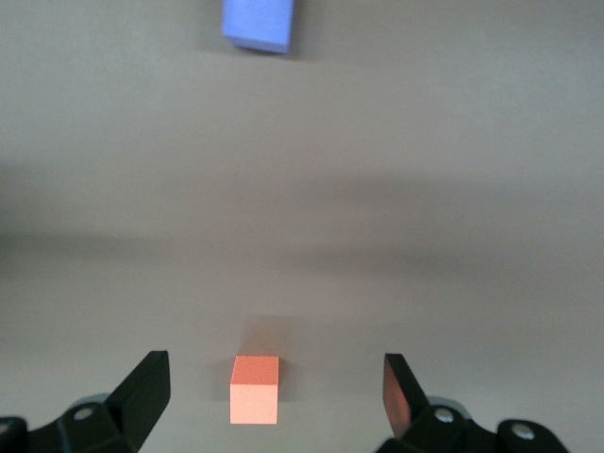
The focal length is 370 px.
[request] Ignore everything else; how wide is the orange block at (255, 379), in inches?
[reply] 2.3 inches.
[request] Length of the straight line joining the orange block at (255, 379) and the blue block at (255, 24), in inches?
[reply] 15.9 inches.
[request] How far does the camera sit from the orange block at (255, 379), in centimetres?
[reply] 46.5 centimetres.
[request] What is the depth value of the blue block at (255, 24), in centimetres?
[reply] 32.9 centimetres.
